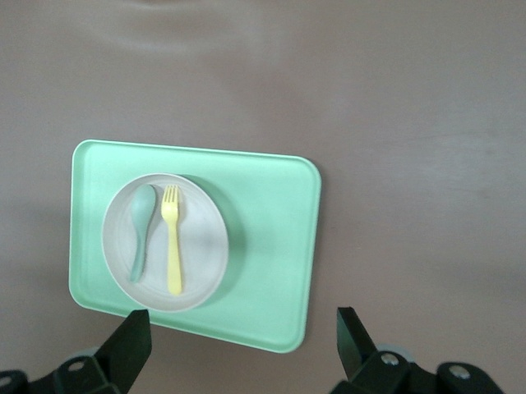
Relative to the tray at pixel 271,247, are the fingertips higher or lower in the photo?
lower

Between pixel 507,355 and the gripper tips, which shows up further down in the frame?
pixel 507,355

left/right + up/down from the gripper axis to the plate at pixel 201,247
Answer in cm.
left 7.6 centimeters and down 4.2 centimeters

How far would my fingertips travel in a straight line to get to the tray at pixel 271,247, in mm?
264 millimeters

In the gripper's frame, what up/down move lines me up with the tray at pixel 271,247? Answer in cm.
down 3.7 centimeters

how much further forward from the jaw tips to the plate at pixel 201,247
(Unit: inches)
11.1 inches

